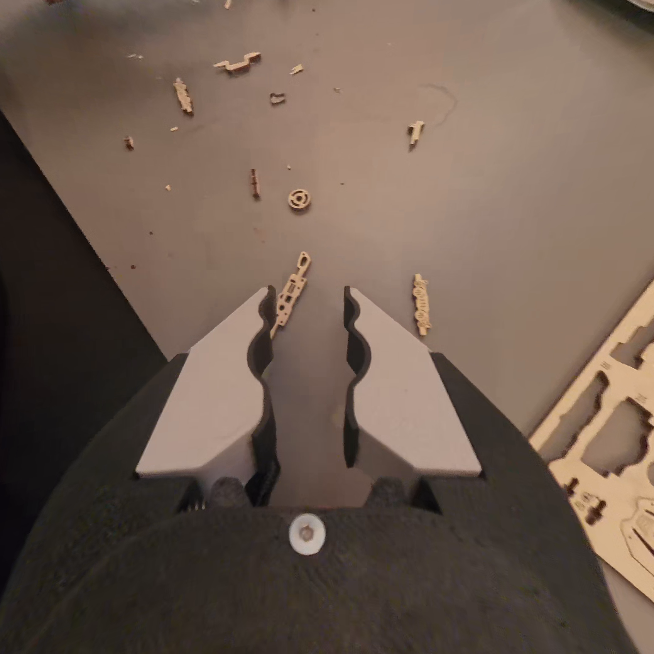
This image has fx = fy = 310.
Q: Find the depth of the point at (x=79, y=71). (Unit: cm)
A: 21.9 cm.
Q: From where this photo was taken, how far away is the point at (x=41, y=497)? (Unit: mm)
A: 158 mm.
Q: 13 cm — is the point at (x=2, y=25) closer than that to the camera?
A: Nope.
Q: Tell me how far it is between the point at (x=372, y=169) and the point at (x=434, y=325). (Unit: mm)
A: 99 mm.
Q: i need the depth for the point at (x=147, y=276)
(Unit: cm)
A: 17.8 cm.
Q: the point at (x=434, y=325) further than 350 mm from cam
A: Nope.
